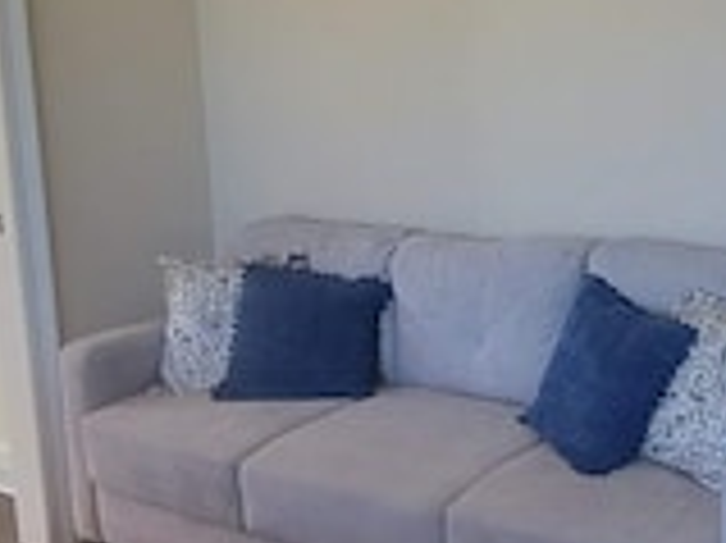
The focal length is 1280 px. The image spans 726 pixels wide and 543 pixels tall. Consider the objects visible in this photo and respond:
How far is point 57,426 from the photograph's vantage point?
3572mm

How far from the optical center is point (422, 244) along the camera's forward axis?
3191 mm

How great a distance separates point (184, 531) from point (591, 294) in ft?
3.58

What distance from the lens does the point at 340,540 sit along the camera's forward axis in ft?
8.70

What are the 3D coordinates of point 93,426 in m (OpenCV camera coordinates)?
(-0.63, 0.37, 3.14)

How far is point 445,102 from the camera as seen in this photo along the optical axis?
329 centimetres

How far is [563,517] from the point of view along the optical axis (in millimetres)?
2318

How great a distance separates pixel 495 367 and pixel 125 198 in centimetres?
123

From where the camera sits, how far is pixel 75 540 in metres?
3.56

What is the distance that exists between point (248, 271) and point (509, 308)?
2.23 feet

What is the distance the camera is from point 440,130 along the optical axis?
332 centimetres

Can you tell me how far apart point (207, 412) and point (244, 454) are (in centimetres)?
25

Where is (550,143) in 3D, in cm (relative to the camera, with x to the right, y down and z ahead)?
(47, -31, 311)

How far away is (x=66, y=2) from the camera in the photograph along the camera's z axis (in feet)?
11.3

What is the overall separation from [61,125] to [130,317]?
1.90 ft

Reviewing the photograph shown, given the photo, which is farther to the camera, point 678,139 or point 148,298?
point 148,298

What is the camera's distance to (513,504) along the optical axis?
2398 millimetres

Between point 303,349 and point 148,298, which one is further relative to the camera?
point 148,298

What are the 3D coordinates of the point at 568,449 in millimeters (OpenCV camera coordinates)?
(417, 356, 2540)

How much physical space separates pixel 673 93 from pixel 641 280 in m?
0.44
